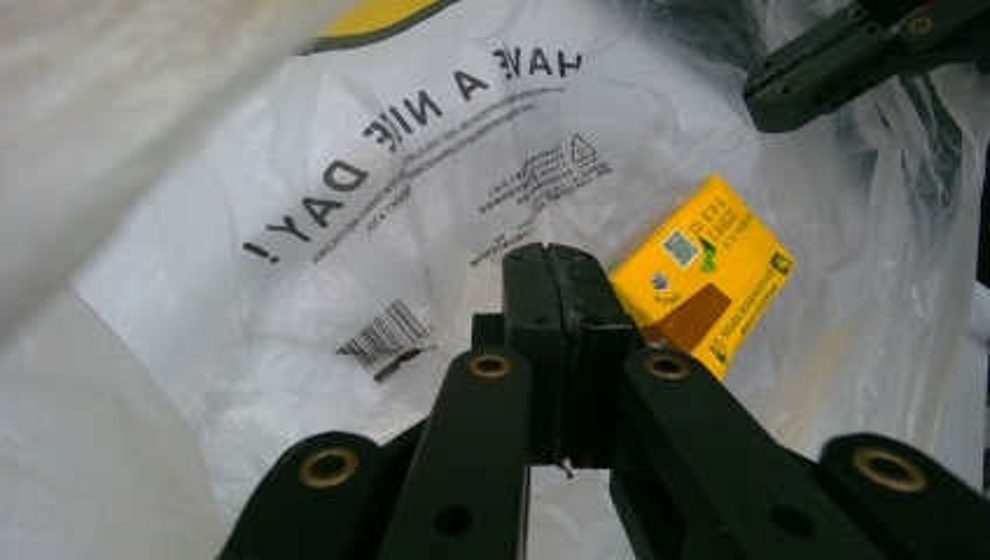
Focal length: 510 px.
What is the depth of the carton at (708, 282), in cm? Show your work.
Actual size ≈ 3.9 cm
Opposite edges: (657, 229), (753, 328)
Size in the image = √((753 - 657)² + (328 - 229)²) = 138 px
Distance = focal length × actual size / size in the image = 510 × 3.9 / 138 = 14.4 cm
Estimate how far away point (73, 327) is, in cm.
18.4
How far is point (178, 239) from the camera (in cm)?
20.8
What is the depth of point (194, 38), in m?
0.247
